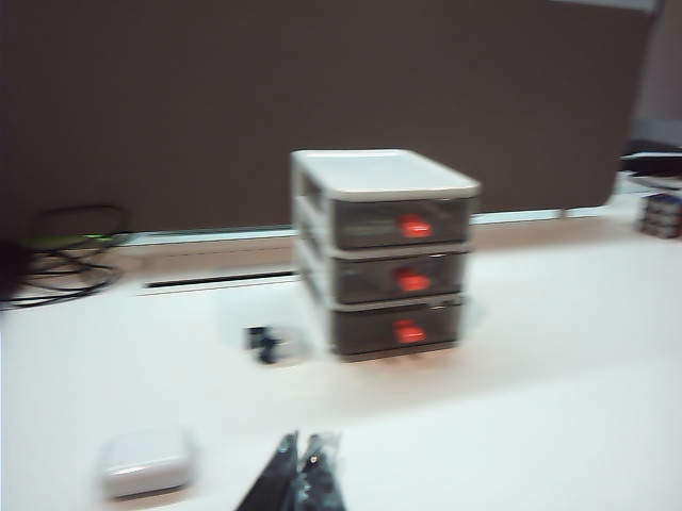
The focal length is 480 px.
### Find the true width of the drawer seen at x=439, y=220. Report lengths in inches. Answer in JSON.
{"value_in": 1.5}

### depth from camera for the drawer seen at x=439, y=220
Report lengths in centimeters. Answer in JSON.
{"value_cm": 40.9}

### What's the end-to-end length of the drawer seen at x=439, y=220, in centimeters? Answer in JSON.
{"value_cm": 11.9}

